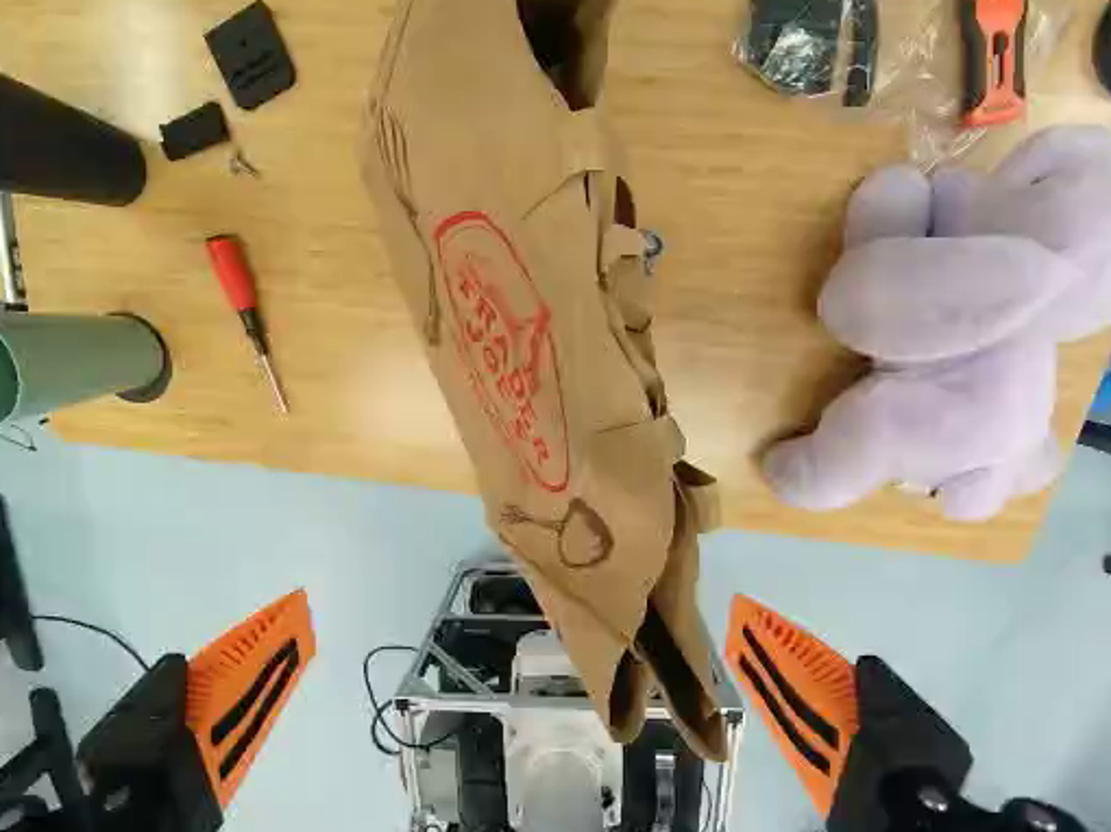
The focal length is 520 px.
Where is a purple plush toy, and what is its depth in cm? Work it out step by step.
Pixel: (966, 271)
Edges: (937, 495), (1062, 128)
Size in pixels = sqrt((1062 - 937)^2 + (495 - 128)^2) = 388 px
Actual size: about 25.1 cm
Distance = focal length * actual size / size in pixels = 520 * 25.1 / 388 = 33.6 cm
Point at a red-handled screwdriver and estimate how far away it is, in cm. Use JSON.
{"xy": [225, 249], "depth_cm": 48.0}
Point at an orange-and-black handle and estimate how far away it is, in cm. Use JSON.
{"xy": [994, 3], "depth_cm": 37.2}
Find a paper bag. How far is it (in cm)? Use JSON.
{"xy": [502, 194], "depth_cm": 24.4}
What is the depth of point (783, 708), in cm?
14.3
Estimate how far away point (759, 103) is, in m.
0.43
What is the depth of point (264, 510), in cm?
136.9
